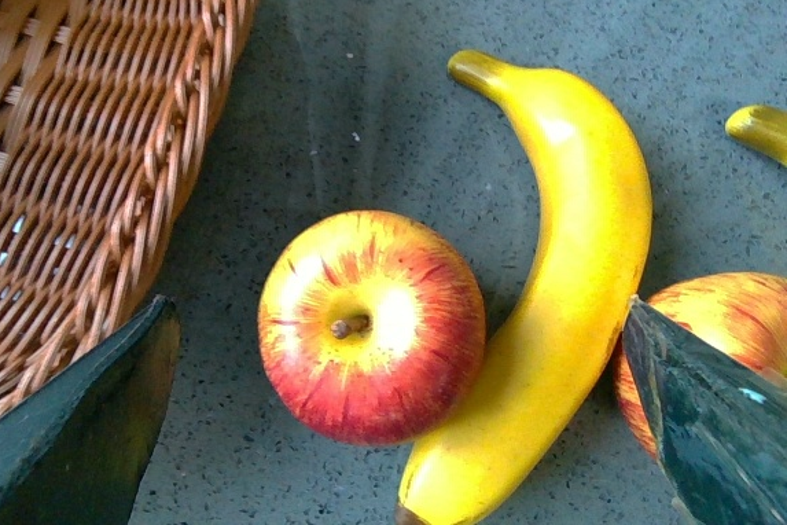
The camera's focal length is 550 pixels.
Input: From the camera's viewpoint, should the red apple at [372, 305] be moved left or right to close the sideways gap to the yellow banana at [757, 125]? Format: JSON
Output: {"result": "right"}
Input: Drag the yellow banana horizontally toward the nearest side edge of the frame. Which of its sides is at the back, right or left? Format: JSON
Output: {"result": "left"}
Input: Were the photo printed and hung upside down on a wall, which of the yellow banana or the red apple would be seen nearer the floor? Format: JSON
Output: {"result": "the yellow banana"}
